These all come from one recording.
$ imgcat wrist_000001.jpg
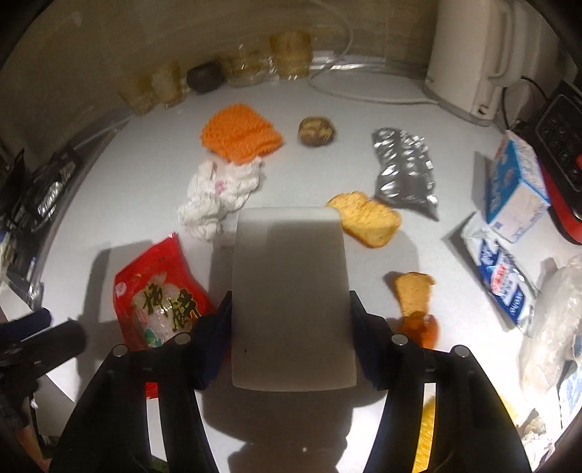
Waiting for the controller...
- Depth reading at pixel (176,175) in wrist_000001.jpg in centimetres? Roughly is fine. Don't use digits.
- twenty-two centimetres
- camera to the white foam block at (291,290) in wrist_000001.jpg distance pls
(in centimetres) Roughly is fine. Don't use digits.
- eleven centimetres
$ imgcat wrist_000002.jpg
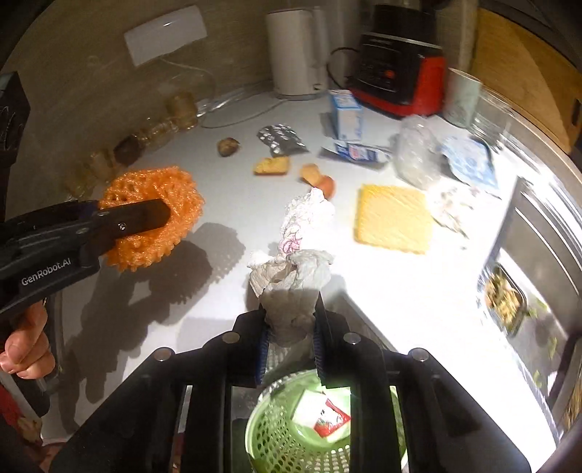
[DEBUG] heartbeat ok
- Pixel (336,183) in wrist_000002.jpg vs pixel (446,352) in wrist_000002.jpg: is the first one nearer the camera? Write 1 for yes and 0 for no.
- 0
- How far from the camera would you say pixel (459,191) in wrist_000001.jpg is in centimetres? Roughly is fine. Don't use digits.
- seventeen centimetres
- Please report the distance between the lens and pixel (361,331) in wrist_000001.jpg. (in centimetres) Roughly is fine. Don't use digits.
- nine centimetres
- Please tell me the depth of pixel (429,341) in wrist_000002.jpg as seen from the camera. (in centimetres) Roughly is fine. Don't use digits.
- seventeen centimetres
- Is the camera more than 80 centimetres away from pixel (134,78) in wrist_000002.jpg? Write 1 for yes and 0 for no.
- 0
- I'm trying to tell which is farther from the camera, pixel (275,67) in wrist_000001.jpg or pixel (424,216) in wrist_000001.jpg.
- pixel (275,67) in wrist_000001.jpg
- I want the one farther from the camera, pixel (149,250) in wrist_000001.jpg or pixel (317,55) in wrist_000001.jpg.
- pixel (317,55) in wrist_000001.jpg
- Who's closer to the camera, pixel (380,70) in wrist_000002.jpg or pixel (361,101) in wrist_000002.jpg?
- pixel (380,70) in wrist_000002.jpg
